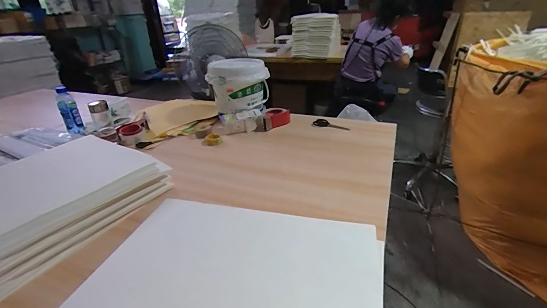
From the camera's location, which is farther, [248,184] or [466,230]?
[466,230]

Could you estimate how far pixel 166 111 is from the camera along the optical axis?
4.684ft

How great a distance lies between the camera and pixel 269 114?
1280 millimetres

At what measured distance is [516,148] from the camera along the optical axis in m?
1.280

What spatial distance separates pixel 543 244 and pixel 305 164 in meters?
1.279

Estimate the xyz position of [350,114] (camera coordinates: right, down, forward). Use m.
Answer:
(0.406, -0.209, 1.513)

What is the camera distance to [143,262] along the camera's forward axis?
57.5 centimetres

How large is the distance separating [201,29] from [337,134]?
1.515 metres

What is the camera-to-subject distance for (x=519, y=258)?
1.402 m

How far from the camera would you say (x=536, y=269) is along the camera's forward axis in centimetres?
136.4

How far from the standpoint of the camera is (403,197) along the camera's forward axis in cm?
203.2

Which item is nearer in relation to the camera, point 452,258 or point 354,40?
point 452,258

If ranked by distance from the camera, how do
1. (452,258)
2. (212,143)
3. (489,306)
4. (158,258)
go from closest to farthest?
(158,258), (212,143), (489,306), (452,258)

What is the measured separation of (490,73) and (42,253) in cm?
175.1

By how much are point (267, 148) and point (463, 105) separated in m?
1.113

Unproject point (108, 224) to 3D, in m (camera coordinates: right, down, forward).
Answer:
(-0.417, 0.178, 0.722)

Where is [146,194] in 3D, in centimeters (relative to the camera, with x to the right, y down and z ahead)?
(-35.8, 11.4, 80.4)

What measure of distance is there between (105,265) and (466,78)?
1.679 meters

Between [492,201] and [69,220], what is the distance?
5.756 ft

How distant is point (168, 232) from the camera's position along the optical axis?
0.632 meters

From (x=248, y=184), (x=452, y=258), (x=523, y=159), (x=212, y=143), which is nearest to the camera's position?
(x=248, y=184)

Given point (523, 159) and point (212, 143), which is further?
point (523, 159)

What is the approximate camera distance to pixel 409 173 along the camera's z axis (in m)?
2.231
